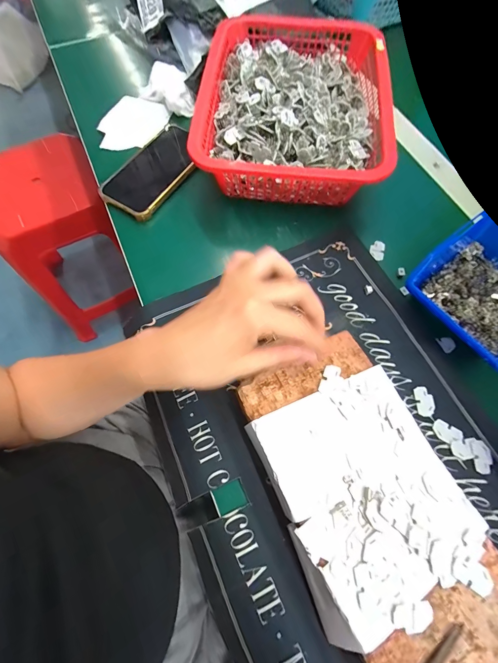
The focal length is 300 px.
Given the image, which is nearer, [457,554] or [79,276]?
[457,554]

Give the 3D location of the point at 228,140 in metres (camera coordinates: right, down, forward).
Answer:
(-0.024, -0.222, 0.346)

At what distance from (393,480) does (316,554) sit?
2.86 inches

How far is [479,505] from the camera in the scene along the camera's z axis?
0.815 ft

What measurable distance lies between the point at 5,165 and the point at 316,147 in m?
0.840

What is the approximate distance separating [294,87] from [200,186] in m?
0.163

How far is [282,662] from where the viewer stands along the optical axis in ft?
0.698

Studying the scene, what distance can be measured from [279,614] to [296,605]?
14 mm

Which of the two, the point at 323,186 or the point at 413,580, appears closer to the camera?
the point at 413,580

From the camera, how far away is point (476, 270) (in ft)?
1.042

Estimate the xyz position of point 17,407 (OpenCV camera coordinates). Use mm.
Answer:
(-213, 70, 274)

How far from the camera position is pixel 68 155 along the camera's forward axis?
746 mm

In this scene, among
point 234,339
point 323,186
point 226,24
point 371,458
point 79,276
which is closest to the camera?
point 234,339

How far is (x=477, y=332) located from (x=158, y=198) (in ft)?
1.227

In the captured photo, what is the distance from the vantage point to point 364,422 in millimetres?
227

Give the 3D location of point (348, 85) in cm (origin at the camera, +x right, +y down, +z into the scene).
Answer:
(13.0, -32.4, 39.1)

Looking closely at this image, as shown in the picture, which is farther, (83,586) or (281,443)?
(83,586)

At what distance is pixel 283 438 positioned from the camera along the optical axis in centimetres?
22.4

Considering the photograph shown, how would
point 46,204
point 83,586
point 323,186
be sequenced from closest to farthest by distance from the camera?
point 83,586 < point 323,186 < point 46,204

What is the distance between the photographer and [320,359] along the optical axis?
247 mm

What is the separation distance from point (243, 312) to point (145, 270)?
20.1 cm

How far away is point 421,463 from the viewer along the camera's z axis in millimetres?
214

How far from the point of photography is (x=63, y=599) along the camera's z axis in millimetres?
239
